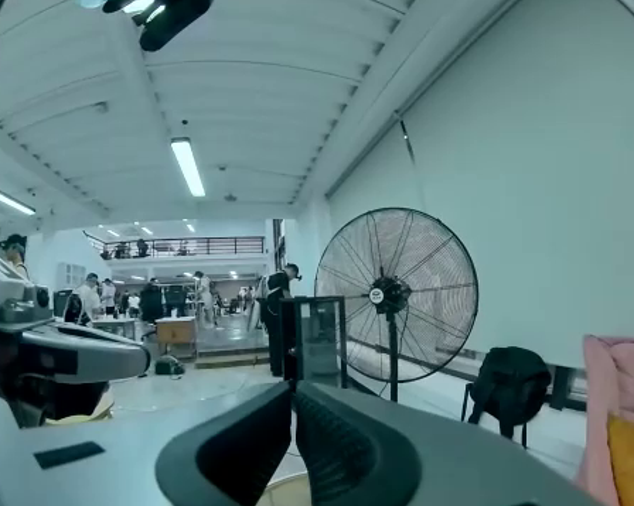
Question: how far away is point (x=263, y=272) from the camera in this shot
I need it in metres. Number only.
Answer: 4.267

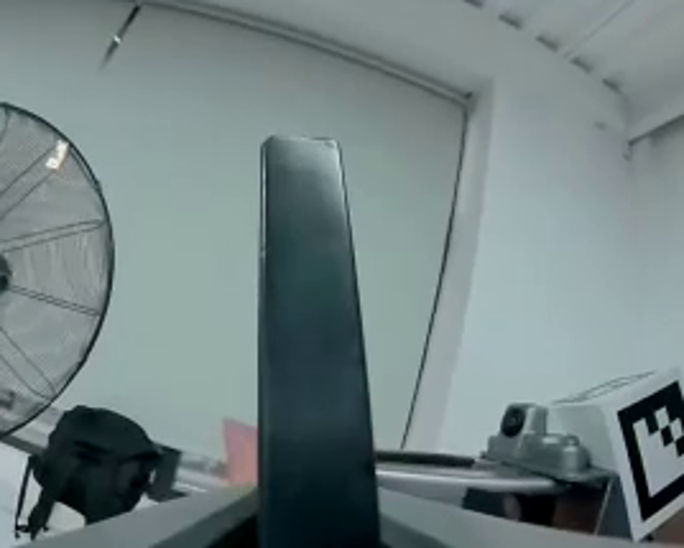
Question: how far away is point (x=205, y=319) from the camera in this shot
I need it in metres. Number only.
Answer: 1.407

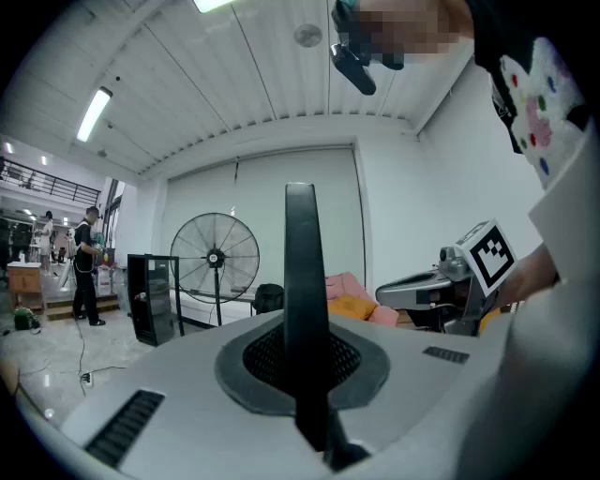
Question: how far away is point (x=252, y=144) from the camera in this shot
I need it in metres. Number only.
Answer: 1.785

